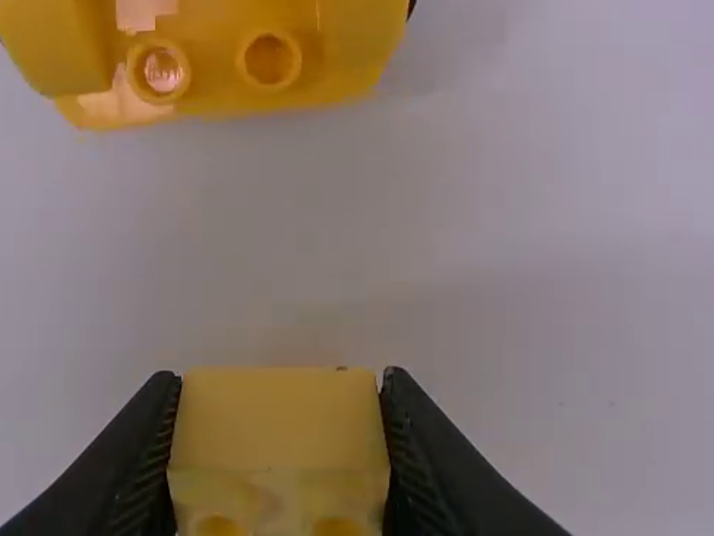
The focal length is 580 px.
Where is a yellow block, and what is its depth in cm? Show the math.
Position in the image: (277, 448)
Endpoints: (173, 451), (385, 451)
Size in the image = 385 − 173 = 212 px
True size ≈ 3.0 cm
Distance = focal length × true size ÷ size in the image = 580 × 3.0 ÷ 212 = 8.2 cm
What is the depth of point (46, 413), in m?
0.123
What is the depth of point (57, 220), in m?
0.113
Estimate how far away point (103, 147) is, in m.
0.110
